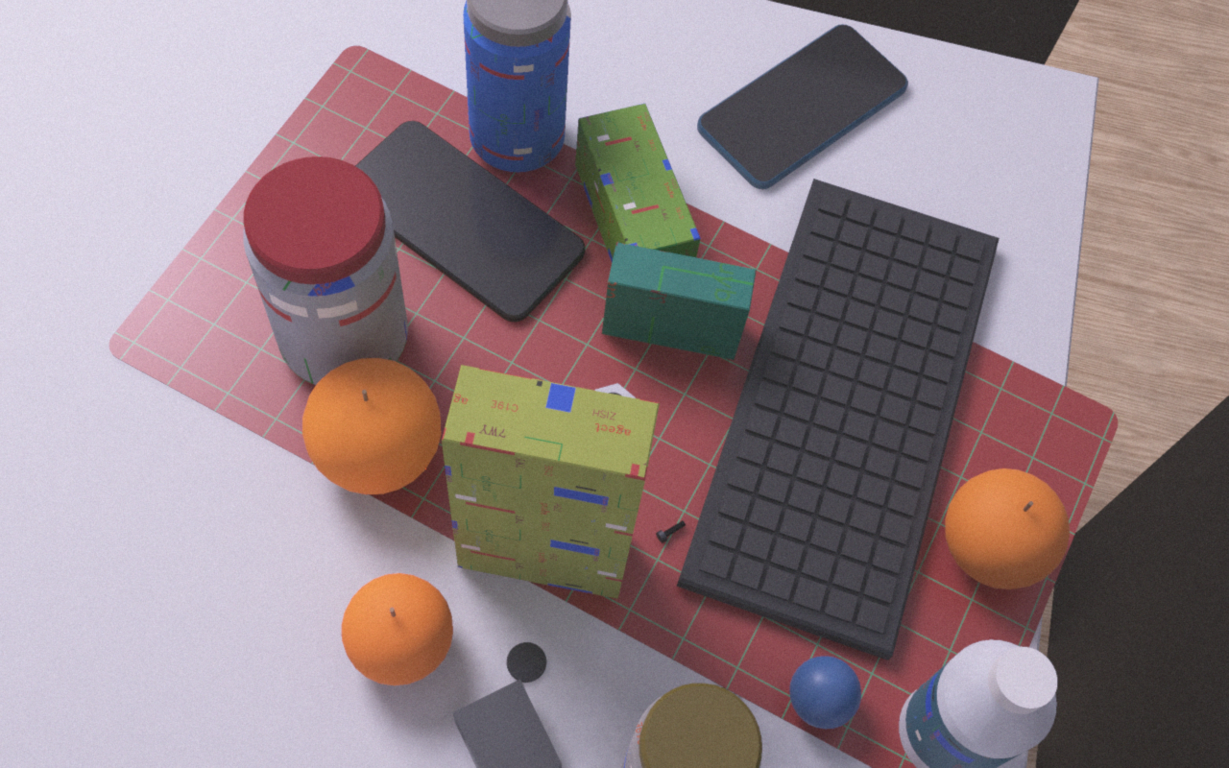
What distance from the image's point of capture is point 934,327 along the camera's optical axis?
34.42 inches

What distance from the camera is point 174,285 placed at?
86.8 cm

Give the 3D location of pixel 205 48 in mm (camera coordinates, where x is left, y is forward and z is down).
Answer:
(285, 951, -235)

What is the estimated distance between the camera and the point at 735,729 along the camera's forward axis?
63.9cm

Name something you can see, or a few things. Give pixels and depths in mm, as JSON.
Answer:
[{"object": "ball", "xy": [825, 692], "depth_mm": 742}]

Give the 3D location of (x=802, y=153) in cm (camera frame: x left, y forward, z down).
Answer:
(-12.9, 93.5, -15.9)

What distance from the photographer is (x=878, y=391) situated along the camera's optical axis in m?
0.85

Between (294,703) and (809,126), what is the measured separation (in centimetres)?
51.1

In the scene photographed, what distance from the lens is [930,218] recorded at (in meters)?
0.91

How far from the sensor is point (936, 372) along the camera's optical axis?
85.7 cm

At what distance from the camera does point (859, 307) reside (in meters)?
0.87

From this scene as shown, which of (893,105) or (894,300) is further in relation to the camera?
(893,105)

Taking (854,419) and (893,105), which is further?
(893,105)

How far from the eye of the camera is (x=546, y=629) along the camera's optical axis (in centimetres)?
78.8

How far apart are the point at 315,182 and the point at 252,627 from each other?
0.837 feet

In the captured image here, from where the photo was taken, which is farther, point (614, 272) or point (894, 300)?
point (894, 300)

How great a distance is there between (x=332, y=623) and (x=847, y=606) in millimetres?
297

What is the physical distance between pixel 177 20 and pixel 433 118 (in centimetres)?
19.9
